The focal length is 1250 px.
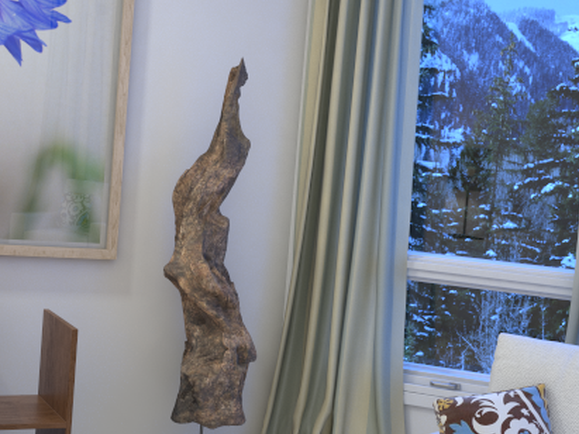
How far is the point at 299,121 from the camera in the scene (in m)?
4.13

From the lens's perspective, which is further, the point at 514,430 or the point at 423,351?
the point at 423,351

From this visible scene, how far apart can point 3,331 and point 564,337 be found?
5.64ft

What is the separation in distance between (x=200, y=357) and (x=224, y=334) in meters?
0.10

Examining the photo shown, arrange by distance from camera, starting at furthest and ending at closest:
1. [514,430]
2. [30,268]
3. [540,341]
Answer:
1. [30,268]
2. [540,341]
3. [514,430]

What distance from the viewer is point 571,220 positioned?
3.83 m

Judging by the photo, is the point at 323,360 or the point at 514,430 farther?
the point at 323,360

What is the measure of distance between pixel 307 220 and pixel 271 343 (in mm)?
429

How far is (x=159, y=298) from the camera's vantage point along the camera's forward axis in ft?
13.2

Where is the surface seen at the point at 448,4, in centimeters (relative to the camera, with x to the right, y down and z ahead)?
(51, -68, 398)

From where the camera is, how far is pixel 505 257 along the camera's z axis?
3923 millimetres

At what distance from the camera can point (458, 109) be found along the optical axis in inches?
157

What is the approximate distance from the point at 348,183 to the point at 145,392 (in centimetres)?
93

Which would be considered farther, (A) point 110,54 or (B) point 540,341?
(A) point 110,54

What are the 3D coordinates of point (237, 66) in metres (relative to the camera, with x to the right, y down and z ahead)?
(-0.16, -0.46, 3.87)

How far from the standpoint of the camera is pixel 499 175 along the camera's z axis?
12.9 feet

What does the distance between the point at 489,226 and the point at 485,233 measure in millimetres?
26

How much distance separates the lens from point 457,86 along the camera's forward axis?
13.0ft

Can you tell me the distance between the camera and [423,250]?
4.04 m

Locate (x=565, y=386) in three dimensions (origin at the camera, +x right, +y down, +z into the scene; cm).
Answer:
(67, 41, 300)

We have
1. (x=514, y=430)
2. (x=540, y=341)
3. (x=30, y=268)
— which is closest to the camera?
(x=514, y=430)

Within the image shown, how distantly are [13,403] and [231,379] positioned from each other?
2.14 feet

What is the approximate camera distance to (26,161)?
385 cm
